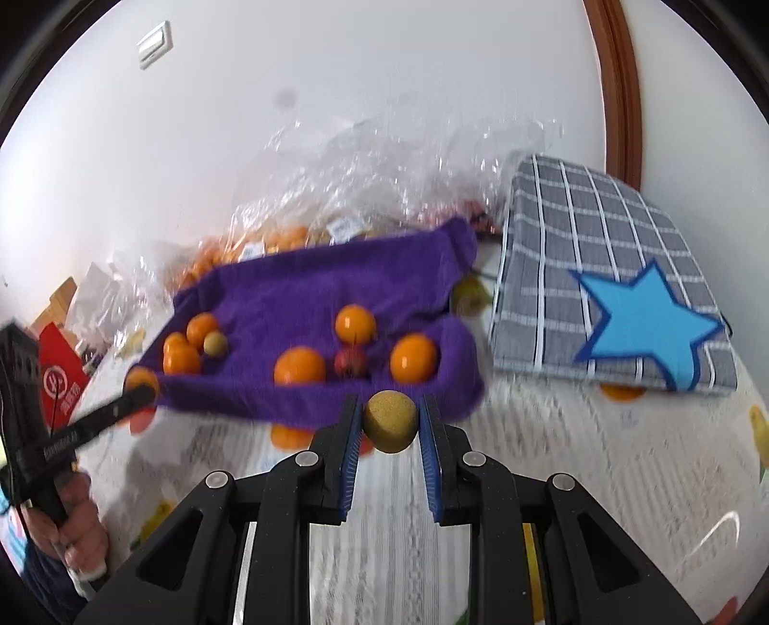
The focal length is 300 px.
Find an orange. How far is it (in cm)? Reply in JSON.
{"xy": [300, 365], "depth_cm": 20.4}
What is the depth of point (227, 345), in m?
0.274
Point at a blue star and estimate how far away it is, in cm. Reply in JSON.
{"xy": [644, 322], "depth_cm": 17.4}
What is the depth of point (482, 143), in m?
0.263
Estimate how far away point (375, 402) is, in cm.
11.2
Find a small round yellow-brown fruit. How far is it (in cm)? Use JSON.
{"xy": [390, 421], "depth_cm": 10.6}
